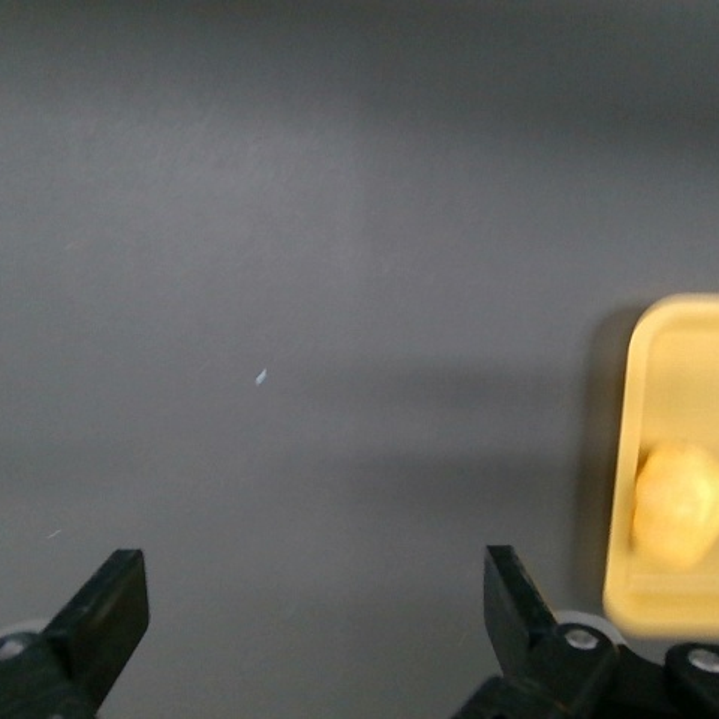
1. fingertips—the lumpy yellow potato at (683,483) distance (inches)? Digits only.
13.8
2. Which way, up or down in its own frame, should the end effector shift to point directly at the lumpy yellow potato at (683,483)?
down
